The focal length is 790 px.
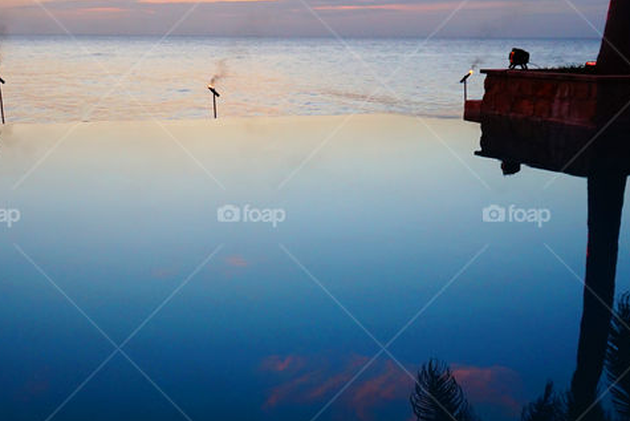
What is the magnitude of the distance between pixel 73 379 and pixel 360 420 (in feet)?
6.37

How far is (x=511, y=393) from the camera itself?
17.1 feet

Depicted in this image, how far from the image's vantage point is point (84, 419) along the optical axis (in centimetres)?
458

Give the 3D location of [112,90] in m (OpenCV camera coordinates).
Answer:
(-11.55, -6.78, 43.91)

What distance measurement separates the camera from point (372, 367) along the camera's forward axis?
551 centimetres

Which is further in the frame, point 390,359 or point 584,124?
point 584,124

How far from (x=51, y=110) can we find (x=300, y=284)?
28428 mm

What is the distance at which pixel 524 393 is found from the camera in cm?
521

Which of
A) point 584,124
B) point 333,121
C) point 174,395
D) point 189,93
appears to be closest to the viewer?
point 174,395

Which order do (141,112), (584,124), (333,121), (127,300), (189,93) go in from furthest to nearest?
(189,93)
(141,112)
(333,121)
(584,124)
(127,300)

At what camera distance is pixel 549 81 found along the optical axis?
17.0 metres

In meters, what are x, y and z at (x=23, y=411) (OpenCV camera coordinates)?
(-1.80, 1.23, 4.63)

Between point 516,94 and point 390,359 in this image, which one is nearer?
point 390,359

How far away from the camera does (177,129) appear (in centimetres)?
1946

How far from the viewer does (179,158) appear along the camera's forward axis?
14738 mm

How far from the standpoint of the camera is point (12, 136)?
17.9 metres

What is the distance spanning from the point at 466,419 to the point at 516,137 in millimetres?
13605

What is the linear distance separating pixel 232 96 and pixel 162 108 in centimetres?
658

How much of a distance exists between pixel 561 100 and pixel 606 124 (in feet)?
3.93

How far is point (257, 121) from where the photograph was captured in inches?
843

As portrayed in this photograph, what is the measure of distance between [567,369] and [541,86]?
41.4 feet

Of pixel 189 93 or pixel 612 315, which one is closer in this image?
pixel 612 315

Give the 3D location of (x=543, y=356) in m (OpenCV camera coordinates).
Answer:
(1.63, 1.06, 5.87)
